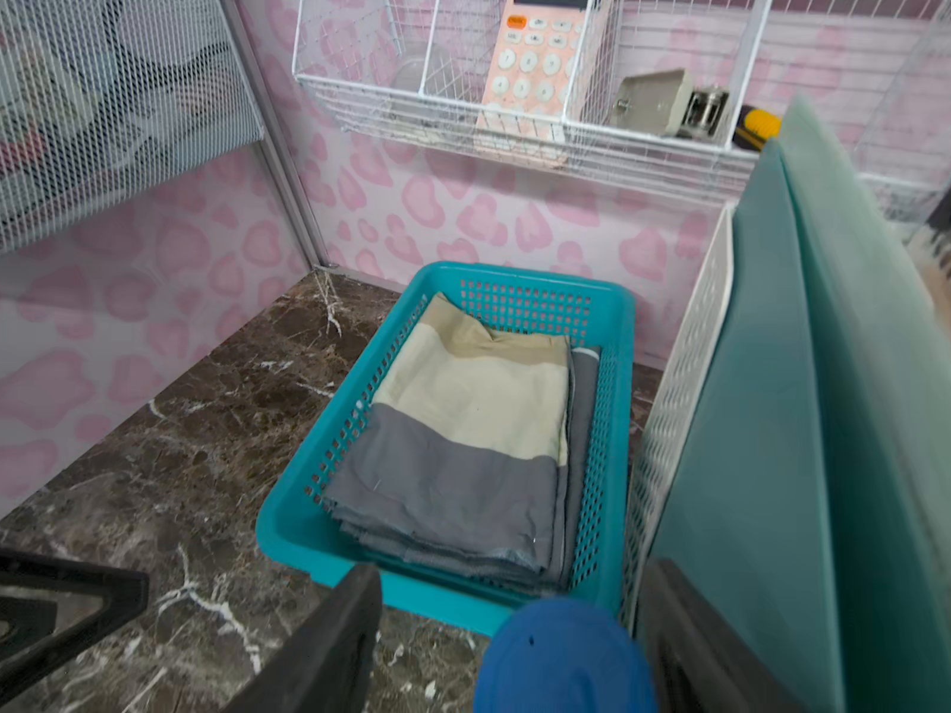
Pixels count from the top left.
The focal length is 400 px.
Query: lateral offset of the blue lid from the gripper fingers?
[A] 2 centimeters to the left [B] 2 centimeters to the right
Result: B
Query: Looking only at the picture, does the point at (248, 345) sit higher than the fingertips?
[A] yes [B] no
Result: A
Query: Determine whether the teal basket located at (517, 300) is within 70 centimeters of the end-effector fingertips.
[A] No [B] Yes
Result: B
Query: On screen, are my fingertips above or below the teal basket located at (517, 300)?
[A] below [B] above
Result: A
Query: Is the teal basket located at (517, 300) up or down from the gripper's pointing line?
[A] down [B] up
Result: A
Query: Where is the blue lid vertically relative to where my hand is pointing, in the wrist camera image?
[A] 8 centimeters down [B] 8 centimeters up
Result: A
